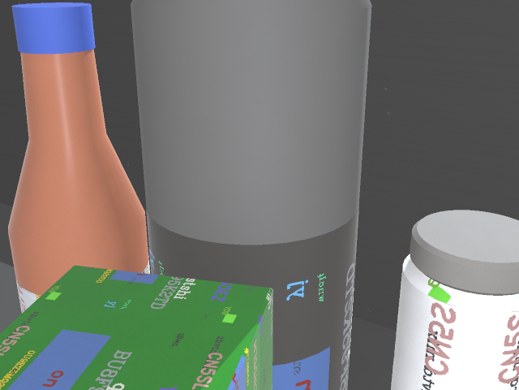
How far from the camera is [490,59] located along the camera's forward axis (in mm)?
555

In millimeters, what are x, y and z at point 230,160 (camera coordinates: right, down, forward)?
(-10, -11, 197)

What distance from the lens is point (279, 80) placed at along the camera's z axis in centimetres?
18.8

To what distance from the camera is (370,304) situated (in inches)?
28.05

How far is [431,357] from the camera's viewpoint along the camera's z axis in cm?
26.0

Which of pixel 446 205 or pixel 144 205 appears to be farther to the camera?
pixel 144 205

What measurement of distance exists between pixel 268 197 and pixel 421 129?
44.6 cm

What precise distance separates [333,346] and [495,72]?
0.407 metres

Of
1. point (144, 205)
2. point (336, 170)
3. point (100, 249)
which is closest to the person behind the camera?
point (336, 170)

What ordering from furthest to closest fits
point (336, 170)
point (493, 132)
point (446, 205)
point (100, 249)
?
point (446, 205) → point (493, 132) → point (100, 249) → point (336, 170)

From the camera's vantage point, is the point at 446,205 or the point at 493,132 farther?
the point at 446,205

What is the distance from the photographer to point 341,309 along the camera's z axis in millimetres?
239

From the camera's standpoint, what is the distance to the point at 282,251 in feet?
0.691

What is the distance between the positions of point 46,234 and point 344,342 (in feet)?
0.429

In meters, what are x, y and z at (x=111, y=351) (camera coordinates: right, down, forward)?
(-0.036, 0.038, 0.145)

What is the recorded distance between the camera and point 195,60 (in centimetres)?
18.8

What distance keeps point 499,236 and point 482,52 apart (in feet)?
1.142

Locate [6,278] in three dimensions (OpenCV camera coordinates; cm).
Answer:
(-21.2, 7.0, 50.0)

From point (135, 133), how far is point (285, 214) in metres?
0.663

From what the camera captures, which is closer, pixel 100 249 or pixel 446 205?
pixel 100 249

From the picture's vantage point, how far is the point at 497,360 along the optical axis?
24.9cm

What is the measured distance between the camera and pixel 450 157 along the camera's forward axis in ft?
1.982

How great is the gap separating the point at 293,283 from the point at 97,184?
93mm
